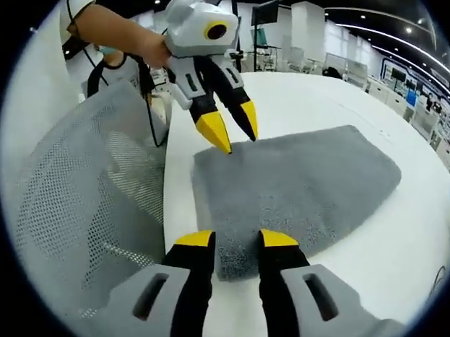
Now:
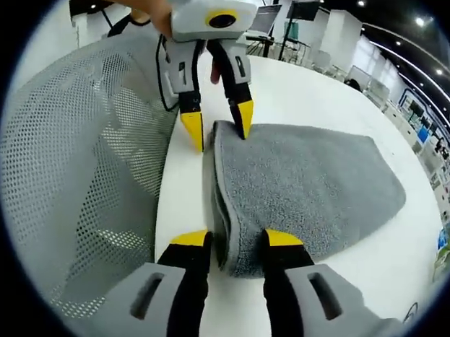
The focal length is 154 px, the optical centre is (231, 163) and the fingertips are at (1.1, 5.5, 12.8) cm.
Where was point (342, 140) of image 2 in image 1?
[323, 136]
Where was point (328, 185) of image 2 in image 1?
[311, 185]
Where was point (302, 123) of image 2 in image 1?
[280, 132]
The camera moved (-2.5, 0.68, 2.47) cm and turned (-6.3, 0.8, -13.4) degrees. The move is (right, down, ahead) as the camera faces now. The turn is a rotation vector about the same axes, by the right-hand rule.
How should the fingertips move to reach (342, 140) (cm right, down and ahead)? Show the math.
In image 1: (323, 136)
Lens distortion: too large to triangulate
Depth by eye ≈ 20.1 cm
Right of the camera ≈ 18.0 cm
Down from the camera ≈ -3.8 cm
Offset = (right, down, depth) − fingertips = (18.0, -3.8, 20.1) − (1.1, 5.5, 12.8) = (16.9, -9.3, 7.3) cm
Between the fingers? no
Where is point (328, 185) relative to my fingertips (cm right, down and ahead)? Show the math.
In image 1: (311, 185)
Lens distortion: too large to triangulate
Depth by eye ≈ 15.4 cm
Right of the camera ≈ 11.4 cm
Down from the camera ≈ 2.6 cm
Offset = (right, down, depth) − fingertips = (11.4, 2.6, 15.4) − (1.1, 5.5, 12.8) = (10.3, -2.9, 2.6) cm
Between the fingers? no
